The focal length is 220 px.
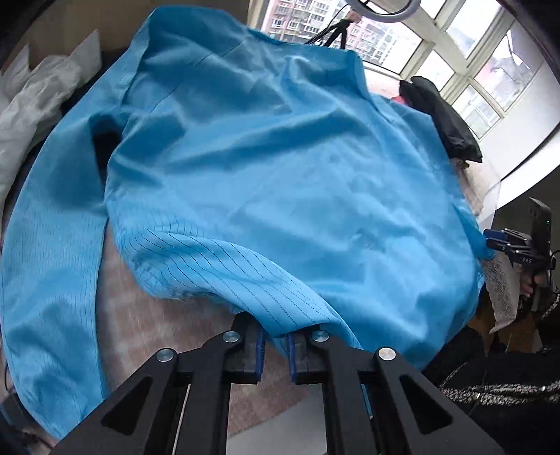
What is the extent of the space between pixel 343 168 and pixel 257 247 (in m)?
0.150

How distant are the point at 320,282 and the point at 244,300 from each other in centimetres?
11.2

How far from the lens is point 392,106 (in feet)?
1.334

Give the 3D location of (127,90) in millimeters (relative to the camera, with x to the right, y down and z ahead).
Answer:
(-191, -176, 181)

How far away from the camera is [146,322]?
14.8 centimetres

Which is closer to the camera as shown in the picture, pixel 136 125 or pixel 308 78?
pixel 136 125

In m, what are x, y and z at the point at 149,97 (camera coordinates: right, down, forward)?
(-0.165, -0.168, 0.203)

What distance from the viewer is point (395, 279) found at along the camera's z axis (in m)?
0.190

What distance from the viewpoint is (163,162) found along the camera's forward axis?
20.5 centimetres

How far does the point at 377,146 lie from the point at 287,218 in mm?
219

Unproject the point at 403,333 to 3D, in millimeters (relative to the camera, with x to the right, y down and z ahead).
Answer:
(107, 90, 149)

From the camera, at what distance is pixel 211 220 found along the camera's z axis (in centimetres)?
19.0

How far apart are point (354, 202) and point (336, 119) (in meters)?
0.149

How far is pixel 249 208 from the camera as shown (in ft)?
0.666

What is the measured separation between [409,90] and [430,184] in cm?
33.2

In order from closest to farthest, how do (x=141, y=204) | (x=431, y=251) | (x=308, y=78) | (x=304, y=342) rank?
1. (x=304, y=342)
2. (x=141, y=204)
3. (x=431, y=251)
4. (x=308, y=78)

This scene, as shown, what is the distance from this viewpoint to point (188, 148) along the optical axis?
0.217m

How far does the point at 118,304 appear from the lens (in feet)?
0.479

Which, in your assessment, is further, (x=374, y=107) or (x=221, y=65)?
(x=374, y=107)

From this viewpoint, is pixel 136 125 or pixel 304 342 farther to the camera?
pixel 136 125

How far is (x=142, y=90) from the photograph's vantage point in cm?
19.7

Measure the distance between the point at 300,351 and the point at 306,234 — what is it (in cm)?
13.9

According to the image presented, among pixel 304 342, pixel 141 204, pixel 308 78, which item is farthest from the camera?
pixel 308 78
